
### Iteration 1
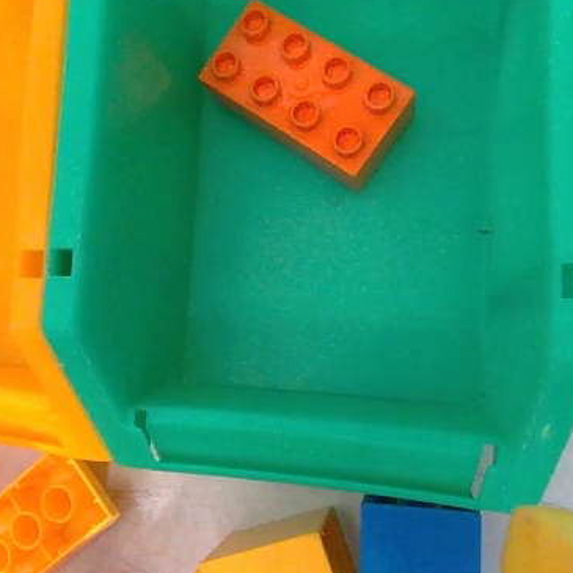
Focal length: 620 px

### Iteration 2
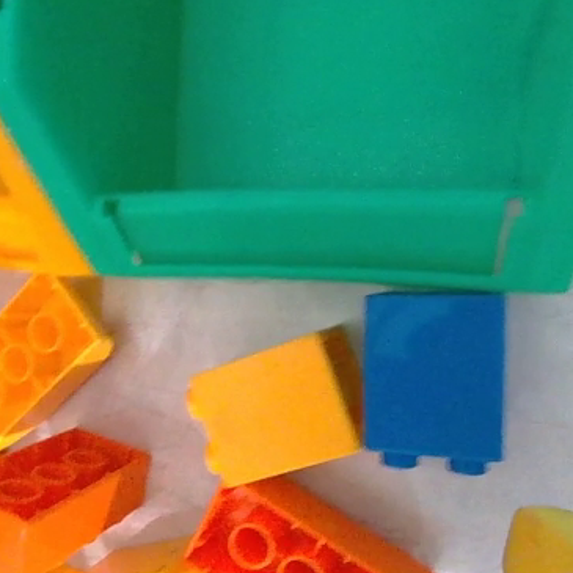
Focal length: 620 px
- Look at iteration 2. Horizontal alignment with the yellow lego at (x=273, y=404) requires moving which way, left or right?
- Right.
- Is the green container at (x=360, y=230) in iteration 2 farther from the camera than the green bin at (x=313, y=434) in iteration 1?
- No.
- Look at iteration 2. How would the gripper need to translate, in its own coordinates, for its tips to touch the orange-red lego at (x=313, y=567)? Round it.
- Right: 2 centimetres, down: 6 centimetres, forward: 5 centimetres.
